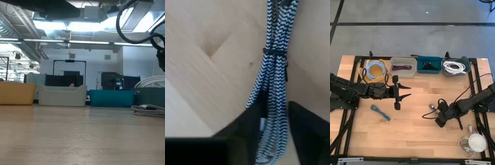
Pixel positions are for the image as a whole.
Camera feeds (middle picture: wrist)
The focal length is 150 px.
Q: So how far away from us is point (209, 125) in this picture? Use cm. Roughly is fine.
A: 13 centimetres, roughly.
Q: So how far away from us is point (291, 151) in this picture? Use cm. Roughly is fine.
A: 11 centimetres, roughly.
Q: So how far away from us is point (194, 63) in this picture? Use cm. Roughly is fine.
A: 12 centimetres, roughly.
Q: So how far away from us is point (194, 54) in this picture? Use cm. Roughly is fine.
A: 12 centimetres, roughly.
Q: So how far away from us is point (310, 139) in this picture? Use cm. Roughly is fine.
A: 7 centimetres, roughly.
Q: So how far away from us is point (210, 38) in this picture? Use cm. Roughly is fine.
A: 11 centimetres, roughly.
